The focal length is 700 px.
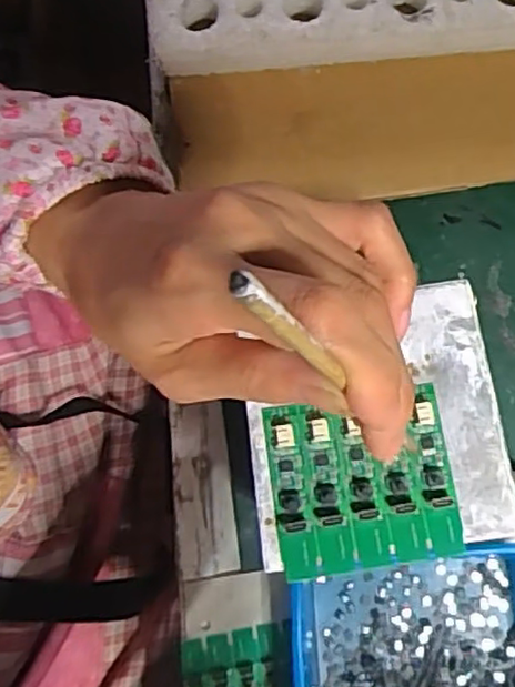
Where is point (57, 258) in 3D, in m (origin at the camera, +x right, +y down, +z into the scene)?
(-0.071, -0.031, 0.249)

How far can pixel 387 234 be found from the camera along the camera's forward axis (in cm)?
21.4

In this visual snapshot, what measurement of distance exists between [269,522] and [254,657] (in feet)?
0.54

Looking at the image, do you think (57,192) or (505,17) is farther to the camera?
(505,17)

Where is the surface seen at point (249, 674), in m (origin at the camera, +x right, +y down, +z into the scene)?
(-0.003, 0.172, 0.420)

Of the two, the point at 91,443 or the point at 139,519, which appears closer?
the point at 91,443

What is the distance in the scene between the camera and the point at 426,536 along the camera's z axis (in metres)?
0.28

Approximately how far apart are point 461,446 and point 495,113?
0.842 feet

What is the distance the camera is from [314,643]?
419 millimetres

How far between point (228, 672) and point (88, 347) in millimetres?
236

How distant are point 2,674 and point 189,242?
0.38 metres

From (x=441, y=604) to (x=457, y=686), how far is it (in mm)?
38

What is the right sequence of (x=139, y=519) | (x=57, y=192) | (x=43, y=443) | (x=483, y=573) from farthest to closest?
(x=139, y=519)
(x=43, y=443)
(x=483, y=573)
(x=57, y=192)

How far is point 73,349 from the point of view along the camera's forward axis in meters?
0.53

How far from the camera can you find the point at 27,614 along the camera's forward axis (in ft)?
1.56

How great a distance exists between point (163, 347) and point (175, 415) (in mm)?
237

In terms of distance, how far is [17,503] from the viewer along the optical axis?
365 millimetres

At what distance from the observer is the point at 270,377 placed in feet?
0.64

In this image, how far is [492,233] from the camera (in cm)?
44.6

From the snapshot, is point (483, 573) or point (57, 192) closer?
point (57, 192)

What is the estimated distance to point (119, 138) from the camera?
0.27m

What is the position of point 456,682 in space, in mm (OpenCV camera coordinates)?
(108, 175, 410)

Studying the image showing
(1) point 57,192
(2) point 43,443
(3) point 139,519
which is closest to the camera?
(1) point 57,192
